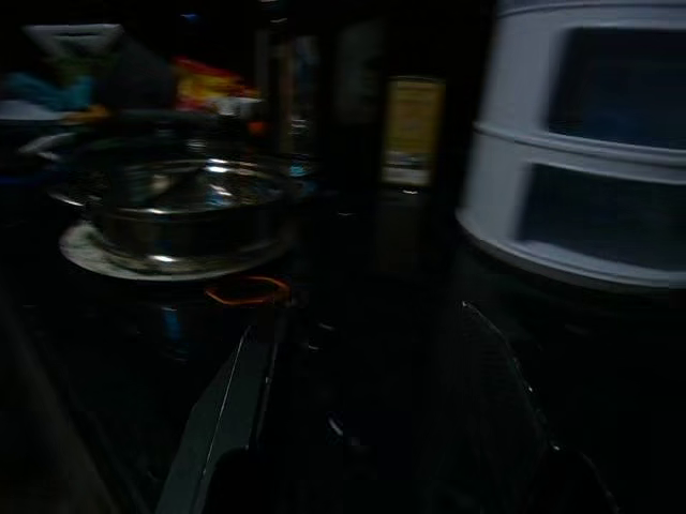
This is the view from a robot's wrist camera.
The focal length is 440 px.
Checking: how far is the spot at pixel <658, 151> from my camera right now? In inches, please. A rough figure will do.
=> 13 inches.
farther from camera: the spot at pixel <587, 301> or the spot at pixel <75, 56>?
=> The spot at pixel <75, 56>.
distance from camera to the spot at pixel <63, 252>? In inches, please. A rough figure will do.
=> 13 inches.
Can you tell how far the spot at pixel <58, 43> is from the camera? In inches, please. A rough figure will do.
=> 38 inches.
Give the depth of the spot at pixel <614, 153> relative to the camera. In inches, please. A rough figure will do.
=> 13 inches.
